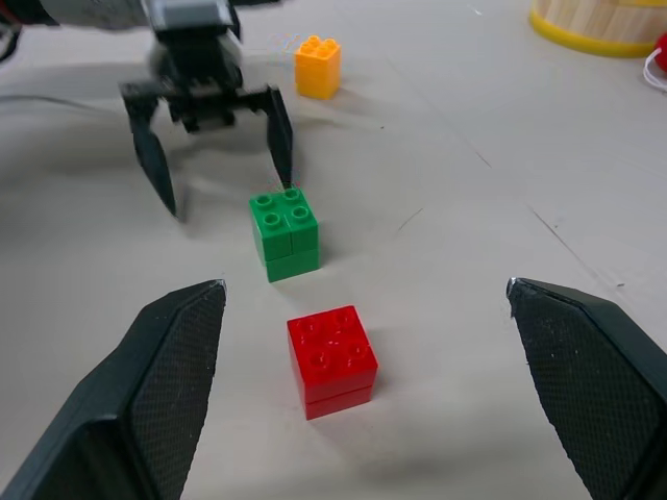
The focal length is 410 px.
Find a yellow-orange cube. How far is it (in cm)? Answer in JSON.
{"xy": [318, 56], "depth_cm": 33.9}
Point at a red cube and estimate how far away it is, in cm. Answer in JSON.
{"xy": [335, 364], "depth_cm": 16.5}
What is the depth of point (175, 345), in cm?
7.1
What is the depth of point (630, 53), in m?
0.454
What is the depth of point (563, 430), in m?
0.079
